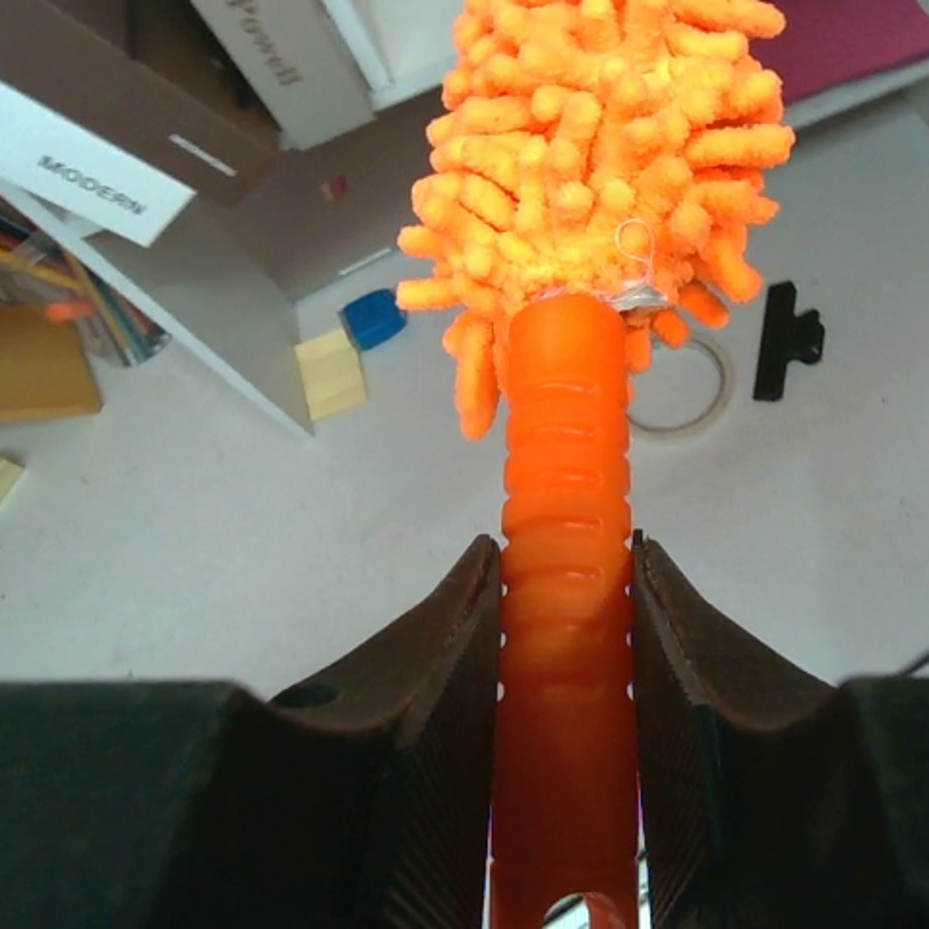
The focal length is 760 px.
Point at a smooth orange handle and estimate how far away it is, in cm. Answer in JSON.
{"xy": [564, 775], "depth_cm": 11.9}
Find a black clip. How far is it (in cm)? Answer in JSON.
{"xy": [792, 337], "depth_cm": 54.1}
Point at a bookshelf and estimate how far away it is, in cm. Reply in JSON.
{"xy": [223, 275], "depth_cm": 56.6}
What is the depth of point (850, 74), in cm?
46.8
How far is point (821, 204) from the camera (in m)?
0.60
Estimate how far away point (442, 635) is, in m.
0.09
